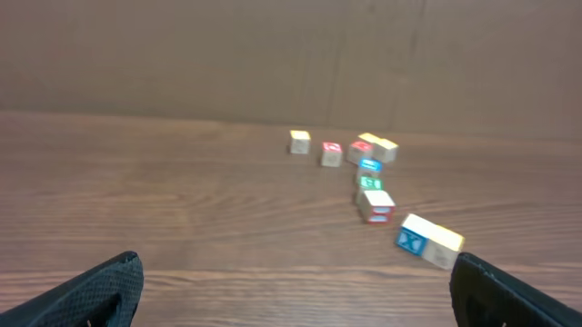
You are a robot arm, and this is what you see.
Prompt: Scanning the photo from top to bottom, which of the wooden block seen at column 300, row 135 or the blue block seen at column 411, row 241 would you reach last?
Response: The blue block.

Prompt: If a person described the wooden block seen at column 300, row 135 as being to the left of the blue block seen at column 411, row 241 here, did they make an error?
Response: No.

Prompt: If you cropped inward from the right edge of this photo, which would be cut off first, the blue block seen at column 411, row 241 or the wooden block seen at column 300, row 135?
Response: The blue block.

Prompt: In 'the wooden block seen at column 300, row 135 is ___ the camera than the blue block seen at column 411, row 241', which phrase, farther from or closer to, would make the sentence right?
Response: Farther from.

